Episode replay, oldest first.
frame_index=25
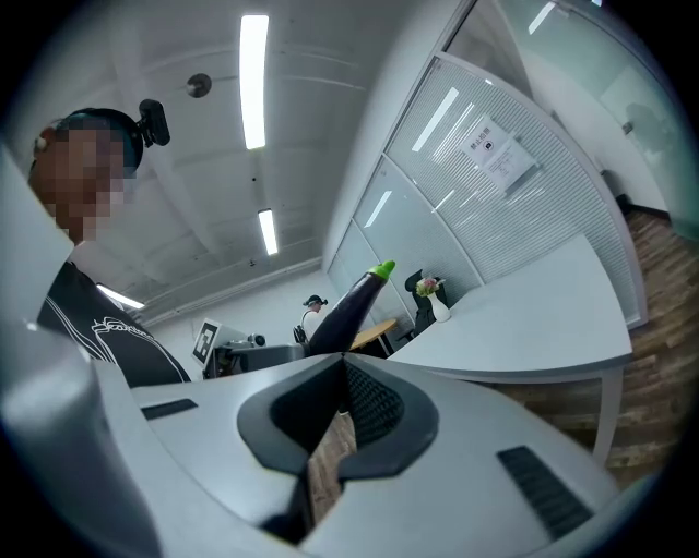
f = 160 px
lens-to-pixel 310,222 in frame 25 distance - 13.6ft
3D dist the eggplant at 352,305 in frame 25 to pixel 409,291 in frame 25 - 6.1ft
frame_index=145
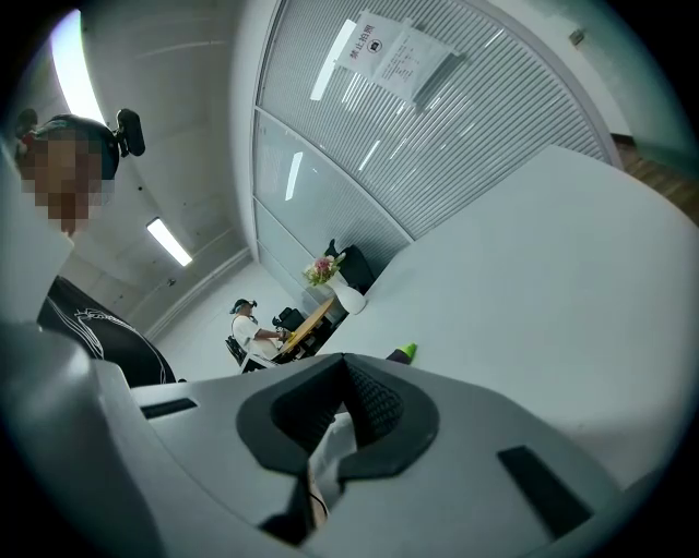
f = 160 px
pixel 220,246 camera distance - 10.9ft
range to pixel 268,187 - 5.3ft
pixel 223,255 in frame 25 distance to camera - 12.1ft
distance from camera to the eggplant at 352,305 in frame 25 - 0.6ft
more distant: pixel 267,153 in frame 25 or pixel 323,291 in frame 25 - Pixel 323,291 in frame 25
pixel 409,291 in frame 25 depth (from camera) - 6.2ft
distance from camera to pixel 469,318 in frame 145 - 0.8ft
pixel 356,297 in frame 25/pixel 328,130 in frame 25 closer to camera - Pixel 356,297 in frame 25
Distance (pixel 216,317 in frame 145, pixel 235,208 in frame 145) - 8.2ft
